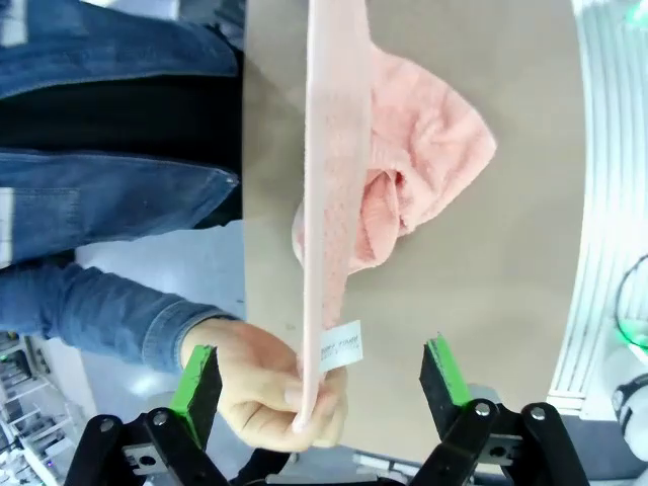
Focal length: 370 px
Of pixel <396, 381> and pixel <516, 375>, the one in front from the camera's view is pixel <516, 375>.
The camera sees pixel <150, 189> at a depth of 19.9 inches.
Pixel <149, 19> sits 17.8 inches from the camera.
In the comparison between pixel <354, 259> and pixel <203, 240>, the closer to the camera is pixel <354, 259>.
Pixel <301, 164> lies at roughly 25.0 inches from the camera.
